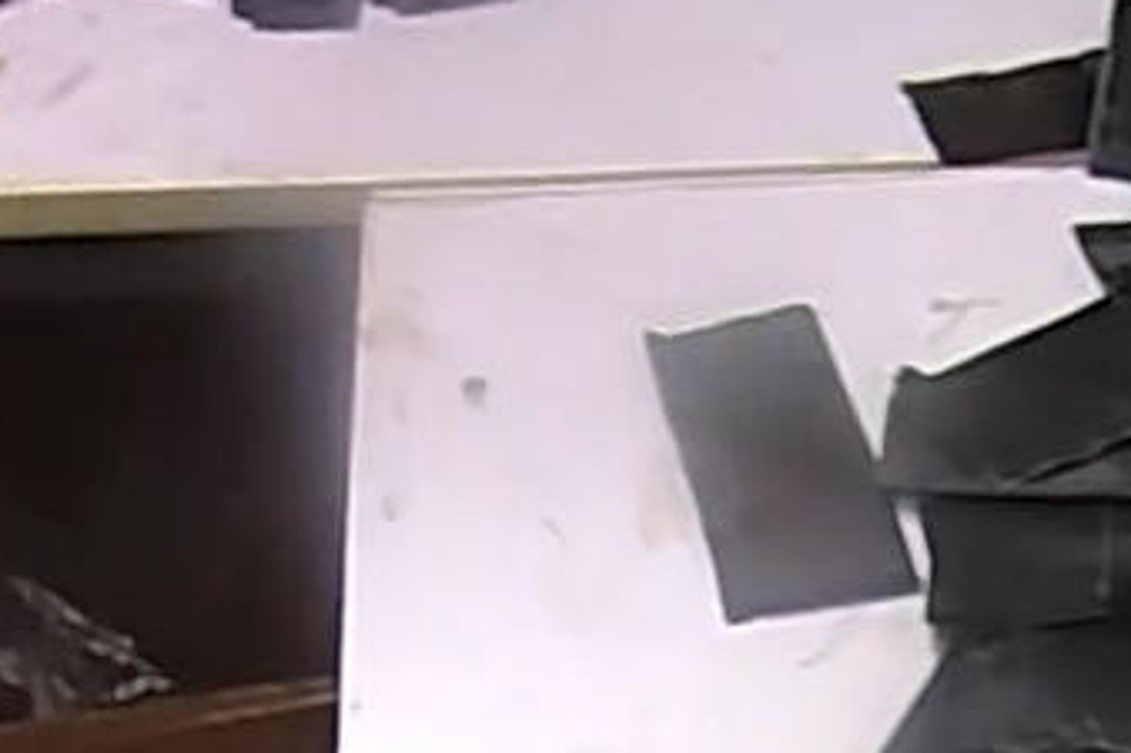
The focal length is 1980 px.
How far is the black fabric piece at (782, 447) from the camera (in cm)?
57.4
